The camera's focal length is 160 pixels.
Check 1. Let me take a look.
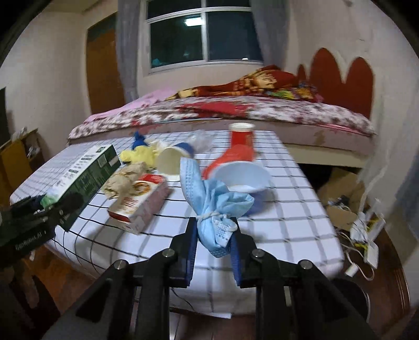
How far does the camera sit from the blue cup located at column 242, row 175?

~10.1 in

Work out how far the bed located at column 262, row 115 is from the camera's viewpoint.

~23.8 in

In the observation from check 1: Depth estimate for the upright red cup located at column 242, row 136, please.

~13.1 in

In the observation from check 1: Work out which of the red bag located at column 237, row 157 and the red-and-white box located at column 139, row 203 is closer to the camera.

The red-and-white box

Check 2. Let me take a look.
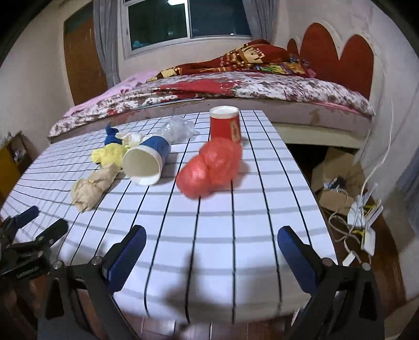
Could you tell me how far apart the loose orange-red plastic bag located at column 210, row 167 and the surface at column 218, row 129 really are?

~3.9 in

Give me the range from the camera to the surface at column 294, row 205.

~7.8 in

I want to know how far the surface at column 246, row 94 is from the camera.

~20.3 in

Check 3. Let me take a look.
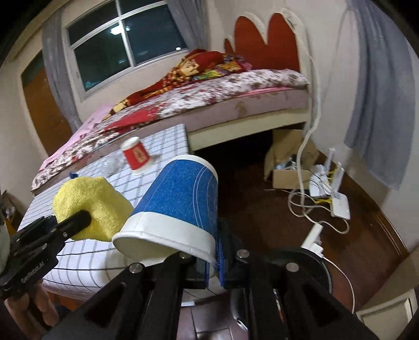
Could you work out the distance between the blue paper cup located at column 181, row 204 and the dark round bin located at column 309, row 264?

~16.4 in

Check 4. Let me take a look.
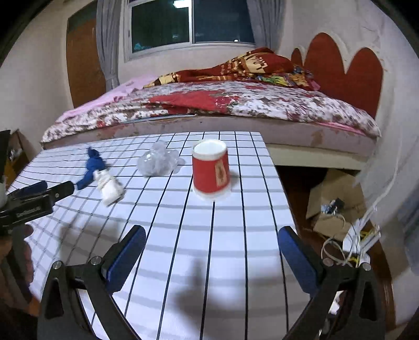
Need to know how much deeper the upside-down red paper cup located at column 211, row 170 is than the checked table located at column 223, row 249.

~1.5 in

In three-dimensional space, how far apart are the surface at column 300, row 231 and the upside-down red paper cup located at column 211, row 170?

~26.5 in

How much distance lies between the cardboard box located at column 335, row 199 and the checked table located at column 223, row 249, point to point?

~35.4 in

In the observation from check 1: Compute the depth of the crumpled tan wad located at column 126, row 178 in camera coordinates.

~11.6 in

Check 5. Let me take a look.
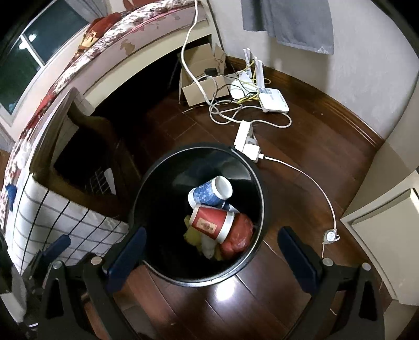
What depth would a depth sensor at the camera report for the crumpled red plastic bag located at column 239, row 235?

~12.2 in

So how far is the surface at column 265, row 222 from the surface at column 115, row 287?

~7.4 in

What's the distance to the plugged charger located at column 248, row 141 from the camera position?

~19.3 in

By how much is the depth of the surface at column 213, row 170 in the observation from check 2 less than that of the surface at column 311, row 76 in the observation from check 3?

16.1 in

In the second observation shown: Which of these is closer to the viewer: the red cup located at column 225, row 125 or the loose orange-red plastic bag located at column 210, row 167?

The loose orange-red plastic bag

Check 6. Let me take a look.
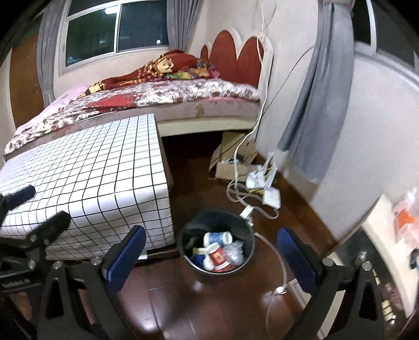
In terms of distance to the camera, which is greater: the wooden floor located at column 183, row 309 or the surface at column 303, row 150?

The surface at column 303, row 150

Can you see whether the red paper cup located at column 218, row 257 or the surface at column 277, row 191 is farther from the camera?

The surface at column 277, row 191

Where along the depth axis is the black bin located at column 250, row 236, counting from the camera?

~19.2 in

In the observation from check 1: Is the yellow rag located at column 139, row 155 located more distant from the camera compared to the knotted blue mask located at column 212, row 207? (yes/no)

Yes

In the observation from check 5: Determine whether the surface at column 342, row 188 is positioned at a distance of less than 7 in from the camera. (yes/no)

No

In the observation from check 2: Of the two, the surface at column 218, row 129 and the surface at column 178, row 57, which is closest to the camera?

The surface at column 218, row 129

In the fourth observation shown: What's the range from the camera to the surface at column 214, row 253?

~7.5 in

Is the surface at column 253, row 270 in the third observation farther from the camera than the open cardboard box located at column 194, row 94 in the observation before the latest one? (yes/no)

No

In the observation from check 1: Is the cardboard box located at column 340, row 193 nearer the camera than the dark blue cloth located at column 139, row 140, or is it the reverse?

The dark blue cloth

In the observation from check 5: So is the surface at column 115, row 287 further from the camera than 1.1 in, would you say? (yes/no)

Yes

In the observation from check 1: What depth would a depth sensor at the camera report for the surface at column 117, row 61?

~61.6 in

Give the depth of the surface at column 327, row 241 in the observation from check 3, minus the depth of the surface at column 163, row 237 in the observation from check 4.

11.9 in

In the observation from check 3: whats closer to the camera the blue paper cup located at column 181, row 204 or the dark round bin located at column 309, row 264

The blue paper cup

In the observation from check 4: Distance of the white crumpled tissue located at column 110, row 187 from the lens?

~10.3 in

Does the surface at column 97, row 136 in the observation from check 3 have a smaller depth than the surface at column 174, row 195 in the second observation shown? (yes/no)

No

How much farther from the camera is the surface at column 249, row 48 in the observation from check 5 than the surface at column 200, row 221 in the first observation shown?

18.9 in

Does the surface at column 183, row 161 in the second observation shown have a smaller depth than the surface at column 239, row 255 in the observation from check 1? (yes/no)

No

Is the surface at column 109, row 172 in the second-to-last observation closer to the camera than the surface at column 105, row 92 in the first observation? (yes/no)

Yes

